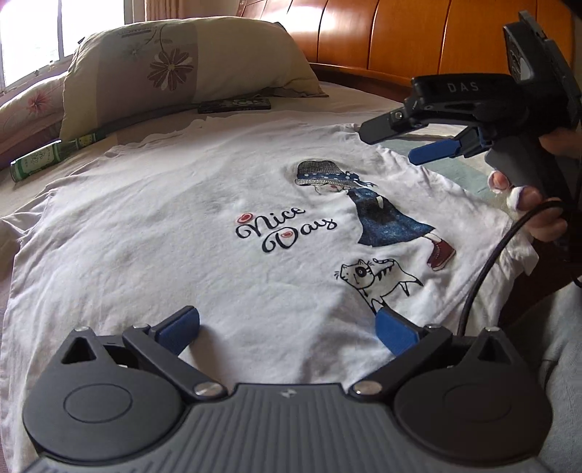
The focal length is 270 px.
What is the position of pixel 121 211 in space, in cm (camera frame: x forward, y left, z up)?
(22.9, 16.4, 3.3)

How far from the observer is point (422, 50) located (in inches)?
21.73

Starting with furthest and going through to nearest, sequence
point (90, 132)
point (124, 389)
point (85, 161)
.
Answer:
point (90, 132) > point (85, 161) > point (124, 389)

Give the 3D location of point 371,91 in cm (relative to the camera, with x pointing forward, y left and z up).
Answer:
(75.9, -27.6, 50.5)

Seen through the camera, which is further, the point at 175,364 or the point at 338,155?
the point at 338,155

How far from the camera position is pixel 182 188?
255 millimetres

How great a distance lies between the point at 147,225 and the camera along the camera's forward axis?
0.699 feet

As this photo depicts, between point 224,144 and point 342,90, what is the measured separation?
564mm

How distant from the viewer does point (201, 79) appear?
510 mm

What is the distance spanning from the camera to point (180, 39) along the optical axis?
464mm

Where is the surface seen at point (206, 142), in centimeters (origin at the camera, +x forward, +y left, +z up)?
(35.5, 11.7, 14.7)

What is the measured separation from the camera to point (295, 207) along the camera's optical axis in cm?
23.6

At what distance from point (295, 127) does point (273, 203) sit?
0.708ft

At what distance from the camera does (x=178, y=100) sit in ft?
1.708

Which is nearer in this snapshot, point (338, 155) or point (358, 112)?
point (338, 155)

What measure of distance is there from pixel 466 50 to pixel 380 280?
72.5 cm

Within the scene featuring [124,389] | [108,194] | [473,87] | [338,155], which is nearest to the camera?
[124,389]

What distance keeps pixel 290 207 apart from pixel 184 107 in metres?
0.483

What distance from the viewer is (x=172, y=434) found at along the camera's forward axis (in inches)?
1.72

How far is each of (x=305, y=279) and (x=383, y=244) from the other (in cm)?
7.1

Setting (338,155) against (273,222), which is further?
(338,155)

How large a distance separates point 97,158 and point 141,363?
1.413ft

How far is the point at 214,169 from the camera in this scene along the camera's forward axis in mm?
284
